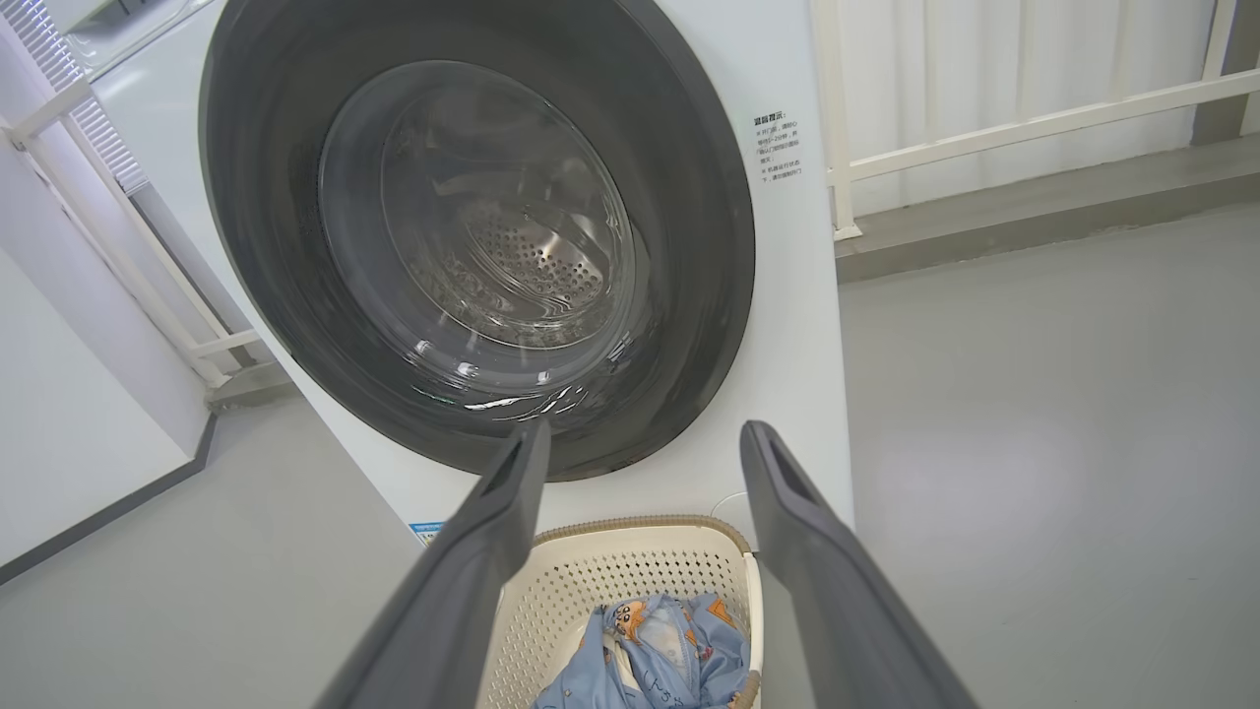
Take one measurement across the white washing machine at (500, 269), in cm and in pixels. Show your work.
True size ≈ 57.8 cm
Edge pixels: (213, 269), (833, 269)
Size in pixels = 833 − 213 = 620 px
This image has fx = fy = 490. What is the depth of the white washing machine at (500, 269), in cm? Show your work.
Distance from the camera = focal length × true size ÷ size in pixels = 490 × 57.8 ÷ 620 = 45.7 cm
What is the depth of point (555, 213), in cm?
43.7
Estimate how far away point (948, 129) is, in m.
1.05
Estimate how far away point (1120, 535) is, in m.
0.49
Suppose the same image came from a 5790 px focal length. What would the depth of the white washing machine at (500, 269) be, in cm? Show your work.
Distance from the camera = focal length × true size ÷ size in pixels = 5790 × 57.8 ÷ 620 = 539.8 cm
